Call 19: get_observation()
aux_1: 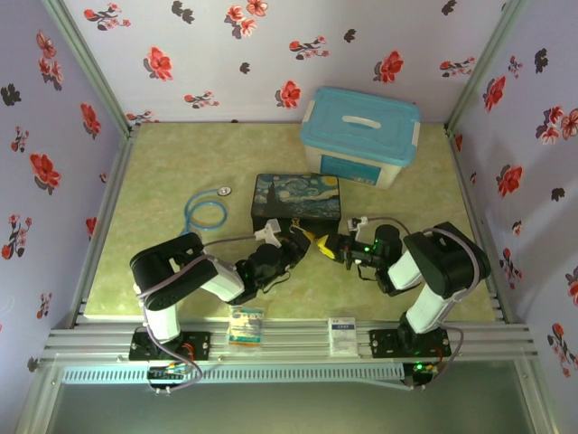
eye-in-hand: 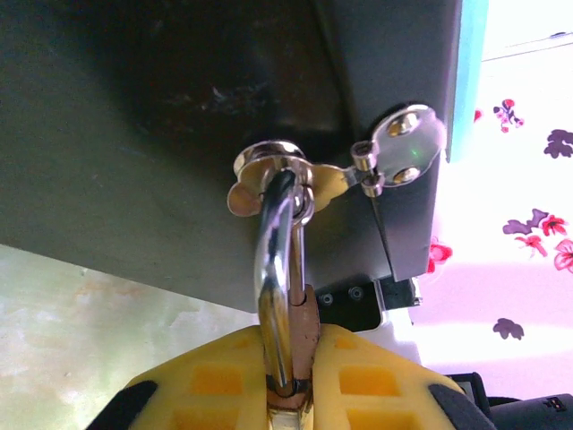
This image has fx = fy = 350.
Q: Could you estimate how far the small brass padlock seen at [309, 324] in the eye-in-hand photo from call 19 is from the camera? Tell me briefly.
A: About 8.5 cm from the camera.
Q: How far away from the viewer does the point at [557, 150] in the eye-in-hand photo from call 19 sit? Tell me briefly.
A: 61.2 cm, roughly.
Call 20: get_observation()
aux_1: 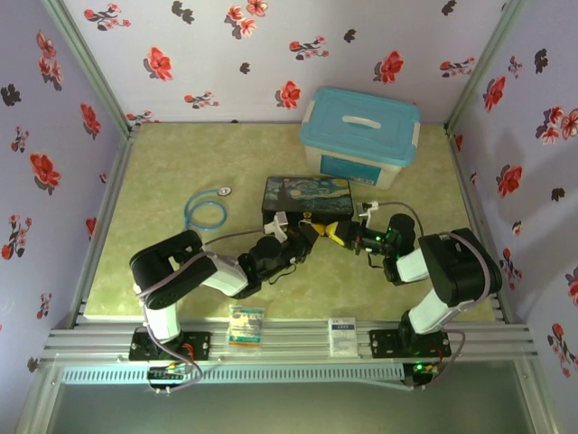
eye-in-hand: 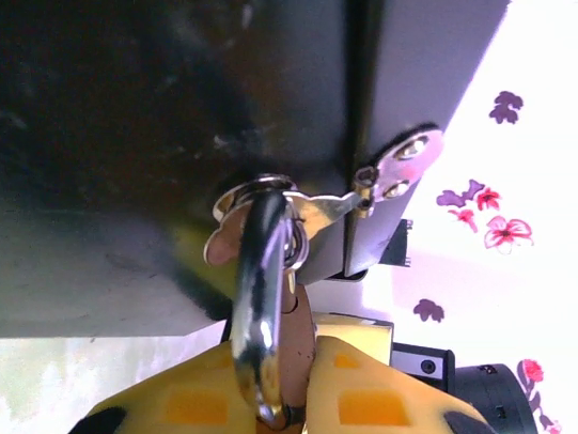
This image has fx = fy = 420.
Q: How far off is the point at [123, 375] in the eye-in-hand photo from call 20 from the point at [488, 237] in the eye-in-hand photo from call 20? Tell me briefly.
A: Looks like 54.2 cm.
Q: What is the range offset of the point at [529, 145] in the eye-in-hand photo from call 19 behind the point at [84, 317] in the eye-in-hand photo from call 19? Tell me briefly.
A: 49.8 cm farther.
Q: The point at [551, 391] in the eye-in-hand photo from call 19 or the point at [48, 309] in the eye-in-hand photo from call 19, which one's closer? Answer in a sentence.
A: It looks like the point at [48, 309] in the eye-in-hand photo from call 19 is nearer.
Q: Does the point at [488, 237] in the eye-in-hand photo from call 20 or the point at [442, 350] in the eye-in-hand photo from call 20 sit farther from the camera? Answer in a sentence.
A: The point at [488, 237] in the eye-in-hand photo from call 20, it's more distant.
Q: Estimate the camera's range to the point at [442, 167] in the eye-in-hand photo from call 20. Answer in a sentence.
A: It's roughly 65.1 cm from the lens.
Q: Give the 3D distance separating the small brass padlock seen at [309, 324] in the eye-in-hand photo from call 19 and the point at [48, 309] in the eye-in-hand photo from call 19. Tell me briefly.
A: approx 9.1 cm
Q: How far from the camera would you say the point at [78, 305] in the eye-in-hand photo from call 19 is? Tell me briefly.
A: About 12.8 cm.
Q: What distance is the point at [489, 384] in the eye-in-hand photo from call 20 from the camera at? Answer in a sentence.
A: The camera is 22.6 cm from the point at [489, 384] in the eye-in-hand photo from call 20.
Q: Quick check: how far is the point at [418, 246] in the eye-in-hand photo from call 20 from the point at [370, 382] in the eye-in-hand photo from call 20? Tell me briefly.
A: Roughly 58.5 cm in a straight line.
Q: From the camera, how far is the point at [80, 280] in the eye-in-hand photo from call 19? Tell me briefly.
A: Looks like 12.9 cm.
